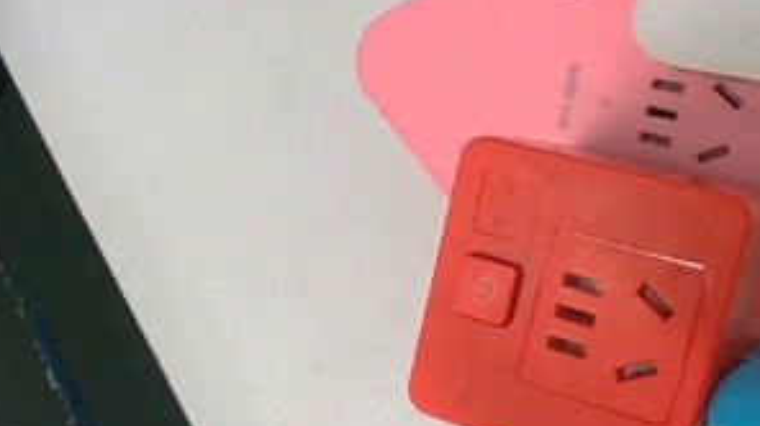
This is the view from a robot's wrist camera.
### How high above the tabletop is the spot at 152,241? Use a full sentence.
Relative to the tabletop, the height of the spot at 152,241 is 0 millimetres.

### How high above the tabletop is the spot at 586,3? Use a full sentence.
Relative to the tabletop, the height of the spot at 586,3 is 39 millimetres.

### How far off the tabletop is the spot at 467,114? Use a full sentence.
Relative to the tabletop, the height of the spot at 467,114 is 44 millimetres.

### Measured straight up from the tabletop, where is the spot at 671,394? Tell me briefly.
The spot at 671,394 is 84 millimetres above the tabletop.

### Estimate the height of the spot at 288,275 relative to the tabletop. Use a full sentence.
Relative to the tabletop, the height of the spot at 288,275 is 0 millimetres.

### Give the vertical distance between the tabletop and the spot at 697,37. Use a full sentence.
Relative to the tabletop, the height of the spot at 697,37 is 49 millimetres.

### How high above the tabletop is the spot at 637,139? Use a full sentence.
Measured up from the tabletop, the spot at 637,139 is at 35 millimetres.

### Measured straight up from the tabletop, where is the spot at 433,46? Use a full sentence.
Measured up from the tabletop, the spot at 433,46 is at 47 millimetres.

